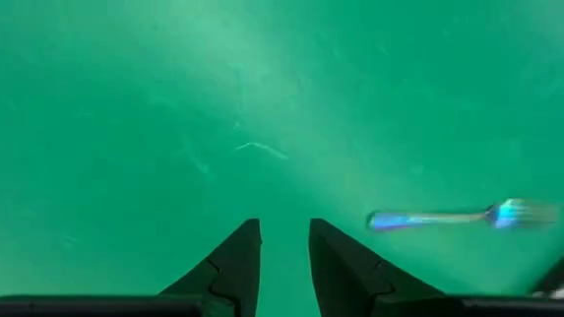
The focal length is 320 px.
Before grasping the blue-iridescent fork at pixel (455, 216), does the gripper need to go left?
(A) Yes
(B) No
B

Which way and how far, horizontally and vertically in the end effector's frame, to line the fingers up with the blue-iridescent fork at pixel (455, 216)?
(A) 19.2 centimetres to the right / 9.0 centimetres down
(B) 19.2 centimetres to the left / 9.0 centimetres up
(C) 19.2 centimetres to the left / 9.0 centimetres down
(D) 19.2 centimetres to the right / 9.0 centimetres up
A

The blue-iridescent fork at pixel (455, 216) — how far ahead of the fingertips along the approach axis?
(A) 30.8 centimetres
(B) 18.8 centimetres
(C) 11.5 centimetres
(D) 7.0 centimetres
B

